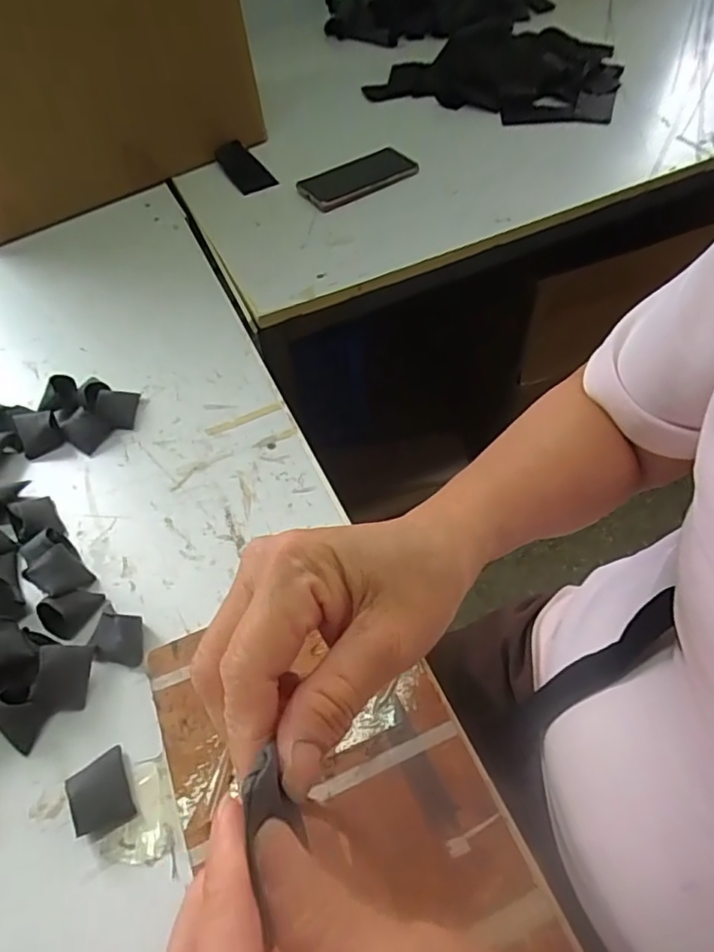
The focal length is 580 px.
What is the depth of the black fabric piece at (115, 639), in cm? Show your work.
Edges: (115, 613), (115, 663)
Actual size parallel to the image plane ≈ 3.8 cm
Size in the image = 663 − 613 = 50 px
Depth = focal length × actual size / size in the image = 580 × 3.8 / 50 = 44.1 cm
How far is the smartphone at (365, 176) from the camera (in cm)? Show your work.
Edges: (306, 199), (410, 158)
Actual size parallel to the image plane ≈ 15.4 cm
Size in the image = √((410 − 306)² + (199 − 158)²) = 112 px
Depth = focal length × actual size / size in the image = 580 × 15.4 / 112 = 79.8 cm
